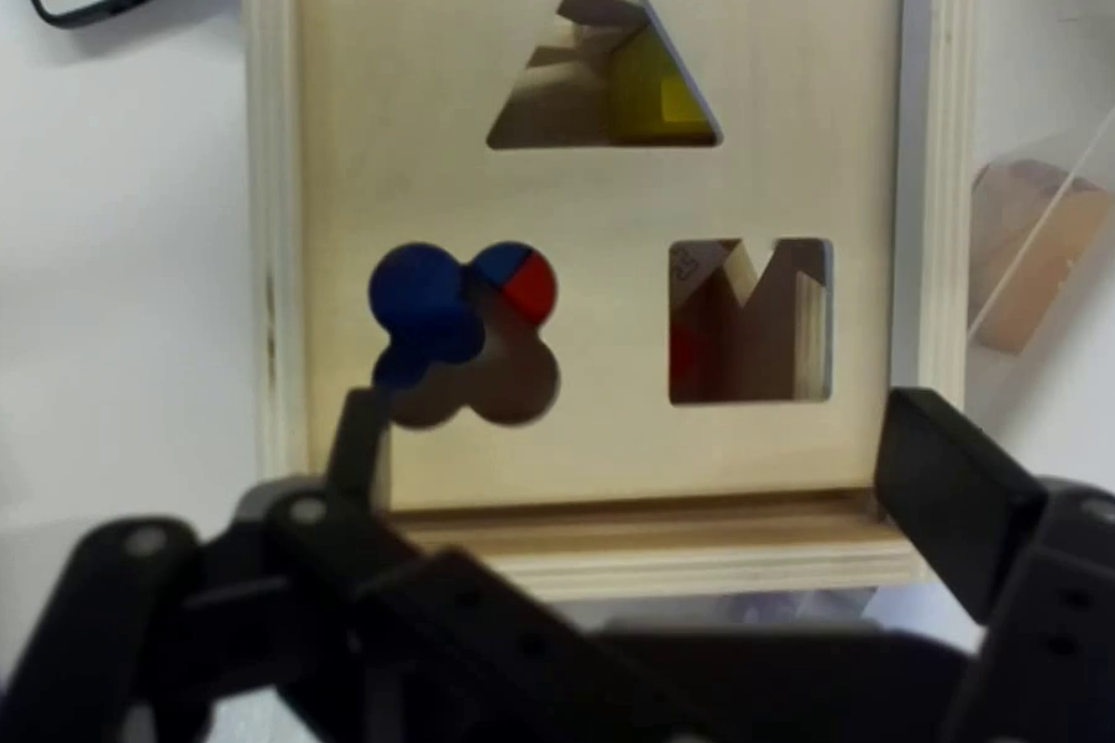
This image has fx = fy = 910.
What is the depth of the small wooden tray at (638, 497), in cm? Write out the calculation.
True size ≈ 13.6 cm
Opposite edges: (254, 234), (966, 234)
Size in the image = 966 − 254 = 712 px
Distance from the camera = focal length × true size ÷ size in the image = 910 × 13.6 ÷ 712 = 17.4 cm
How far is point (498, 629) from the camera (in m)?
0.087
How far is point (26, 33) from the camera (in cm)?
29.0
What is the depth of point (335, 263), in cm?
17.2
